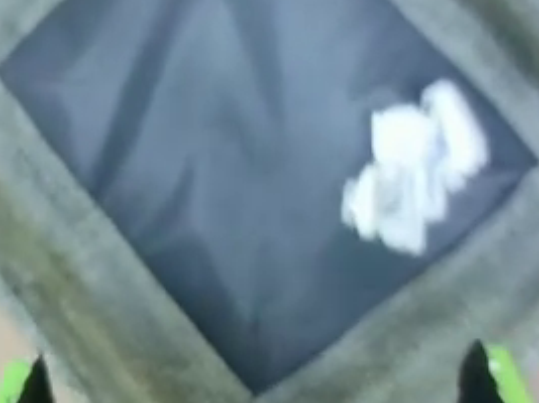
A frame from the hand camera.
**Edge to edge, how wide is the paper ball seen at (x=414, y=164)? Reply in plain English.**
roughly 4.3 cm

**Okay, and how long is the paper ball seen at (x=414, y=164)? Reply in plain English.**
Probably 7.5 cm.

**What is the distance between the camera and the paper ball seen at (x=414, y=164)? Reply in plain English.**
Close to 30.4 cm.

